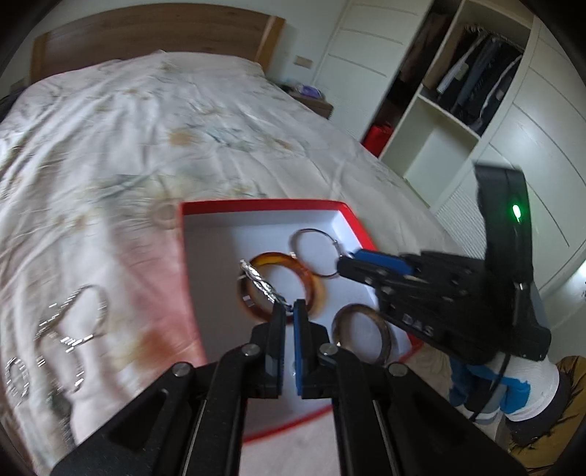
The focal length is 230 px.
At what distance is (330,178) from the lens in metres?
0.38

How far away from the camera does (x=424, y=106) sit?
109.9 cm

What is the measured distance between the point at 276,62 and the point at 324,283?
188.5 centimetres

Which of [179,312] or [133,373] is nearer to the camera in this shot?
[133,373]

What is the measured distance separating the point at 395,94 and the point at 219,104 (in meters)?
1.29

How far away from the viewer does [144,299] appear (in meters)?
0.16

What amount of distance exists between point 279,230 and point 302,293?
8.1 cm

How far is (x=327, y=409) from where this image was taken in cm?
13.1

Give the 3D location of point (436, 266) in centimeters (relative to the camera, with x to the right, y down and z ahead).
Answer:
(12.0, 1.6, 15.7)

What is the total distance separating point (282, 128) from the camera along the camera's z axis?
1.649ft

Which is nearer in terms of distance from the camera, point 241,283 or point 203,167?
point 241,283

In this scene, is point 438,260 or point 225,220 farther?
point 225,220

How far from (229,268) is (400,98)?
5.359ft

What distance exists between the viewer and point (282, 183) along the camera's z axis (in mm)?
326

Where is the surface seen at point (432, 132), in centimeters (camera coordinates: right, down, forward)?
(113.9, -91.1, 136.3)

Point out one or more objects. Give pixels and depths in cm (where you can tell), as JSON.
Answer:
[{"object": "twisted silver bracelet", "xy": [258, 280]}, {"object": "red box", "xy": [256, 206], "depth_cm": 23.6}]

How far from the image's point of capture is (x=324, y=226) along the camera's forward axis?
29.7 cm

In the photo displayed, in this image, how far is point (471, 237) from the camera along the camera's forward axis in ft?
2.98
